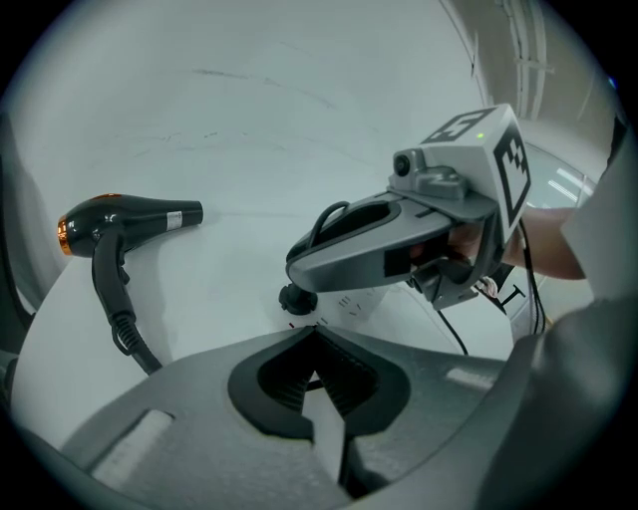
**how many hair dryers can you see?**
just one

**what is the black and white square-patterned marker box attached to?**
it's on top of the grey hand-held gripper on the right.

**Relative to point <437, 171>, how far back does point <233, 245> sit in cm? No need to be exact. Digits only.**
15

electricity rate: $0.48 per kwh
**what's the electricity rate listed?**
$0.48 per kwh

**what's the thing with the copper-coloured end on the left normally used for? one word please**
drying

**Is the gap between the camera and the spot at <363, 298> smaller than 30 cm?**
Yes

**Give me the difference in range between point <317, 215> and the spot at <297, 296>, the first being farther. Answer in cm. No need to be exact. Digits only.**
33

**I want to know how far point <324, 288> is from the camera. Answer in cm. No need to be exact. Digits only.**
9

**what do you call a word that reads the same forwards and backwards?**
it's called a palindrome.

